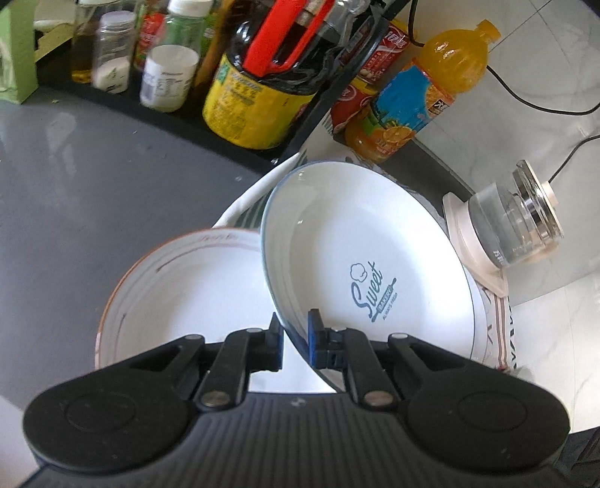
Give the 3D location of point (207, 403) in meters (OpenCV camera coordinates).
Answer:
(-0.021, 0.036, 0.056)

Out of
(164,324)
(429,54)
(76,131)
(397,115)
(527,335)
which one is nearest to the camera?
(164,324)

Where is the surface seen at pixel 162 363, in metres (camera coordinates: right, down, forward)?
(-0.043, 0.036, 0.076)

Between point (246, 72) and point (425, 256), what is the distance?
220 mm

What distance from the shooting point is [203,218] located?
9.34 inches

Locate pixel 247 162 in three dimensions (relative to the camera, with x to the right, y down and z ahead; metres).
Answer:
(-0.050, -0.088, 0.272)

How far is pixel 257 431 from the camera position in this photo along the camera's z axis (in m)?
0.048

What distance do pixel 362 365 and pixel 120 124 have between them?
0.988ft

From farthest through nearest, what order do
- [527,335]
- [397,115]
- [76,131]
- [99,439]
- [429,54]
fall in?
[527,335] > [397,115] > [429,54] > [76,131] > [99,439]

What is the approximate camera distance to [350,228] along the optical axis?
0.220 m

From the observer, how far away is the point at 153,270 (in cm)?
17.1

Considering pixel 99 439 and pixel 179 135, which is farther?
pixel 179 135

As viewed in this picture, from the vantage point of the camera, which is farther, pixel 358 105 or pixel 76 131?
pixel 358 105

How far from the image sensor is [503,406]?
1.81 inches

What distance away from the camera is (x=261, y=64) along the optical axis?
0.182 m

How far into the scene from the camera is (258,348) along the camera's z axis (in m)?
0.098

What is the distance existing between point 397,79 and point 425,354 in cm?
33.7

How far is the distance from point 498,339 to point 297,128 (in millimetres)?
505

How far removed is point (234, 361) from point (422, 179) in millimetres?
458

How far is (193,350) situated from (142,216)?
17.0 centimetres

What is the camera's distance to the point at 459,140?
0.402 metres

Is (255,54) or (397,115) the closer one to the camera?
(255,54)

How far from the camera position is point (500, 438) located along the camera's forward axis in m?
0.037
